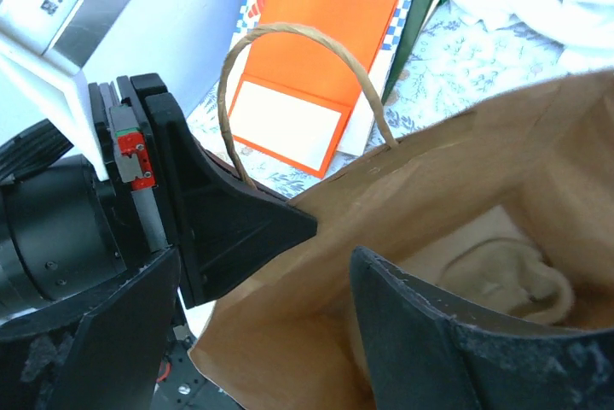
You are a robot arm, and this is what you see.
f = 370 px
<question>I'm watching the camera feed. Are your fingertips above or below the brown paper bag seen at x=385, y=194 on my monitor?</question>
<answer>below</answer>
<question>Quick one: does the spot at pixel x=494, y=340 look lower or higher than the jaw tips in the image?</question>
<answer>lower</answer>
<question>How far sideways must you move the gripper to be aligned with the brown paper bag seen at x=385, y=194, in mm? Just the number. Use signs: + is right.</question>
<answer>+74</answer>
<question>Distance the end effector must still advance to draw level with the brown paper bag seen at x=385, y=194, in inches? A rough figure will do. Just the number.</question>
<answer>3</answer>
